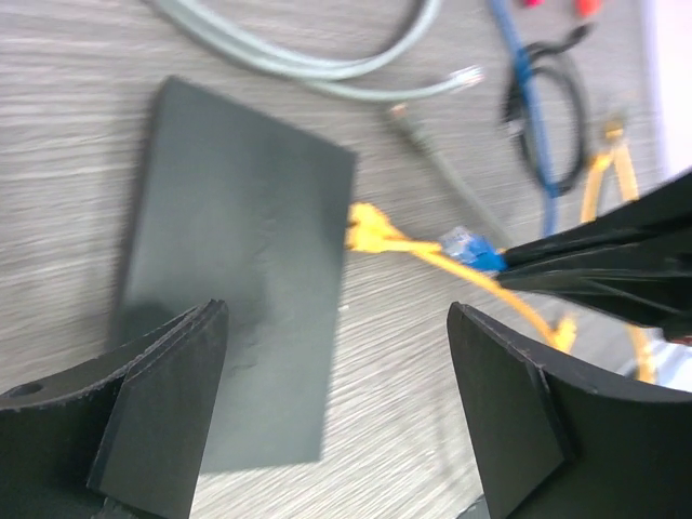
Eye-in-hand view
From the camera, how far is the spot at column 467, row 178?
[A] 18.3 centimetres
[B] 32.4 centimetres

[B]

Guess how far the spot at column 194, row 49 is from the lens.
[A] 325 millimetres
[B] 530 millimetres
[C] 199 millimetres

[C]

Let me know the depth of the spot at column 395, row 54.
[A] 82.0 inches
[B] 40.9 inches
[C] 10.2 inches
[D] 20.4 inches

[C]

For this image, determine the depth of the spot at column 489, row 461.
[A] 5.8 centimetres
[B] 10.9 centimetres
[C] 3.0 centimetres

[B]

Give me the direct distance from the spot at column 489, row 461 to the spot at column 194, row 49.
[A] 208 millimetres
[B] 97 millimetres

[A]

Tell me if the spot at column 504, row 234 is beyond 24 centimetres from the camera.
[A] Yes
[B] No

[A]

